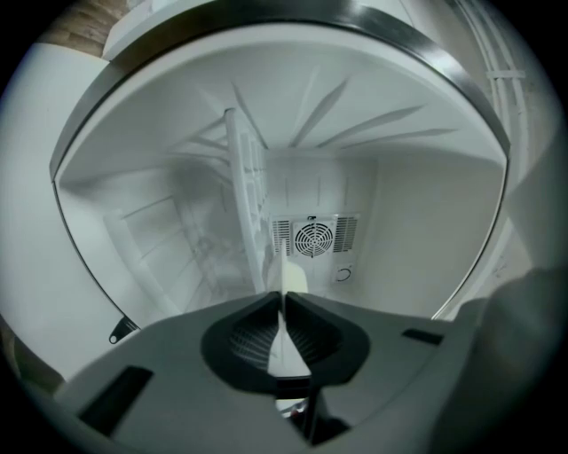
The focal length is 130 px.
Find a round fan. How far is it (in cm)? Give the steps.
Pixel: (314, 238)
Opposite edges: (295, 240), (332, 240)
Apparent size = 332 - 295 = 37 px
Real size: about 8.2 cm
Distance = focal length * real size / apparent size = 130 * 8.2 / 37 = 28.8 cm
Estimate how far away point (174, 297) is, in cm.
16.9
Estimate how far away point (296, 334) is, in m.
0.086
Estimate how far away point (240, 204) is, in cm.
7.3
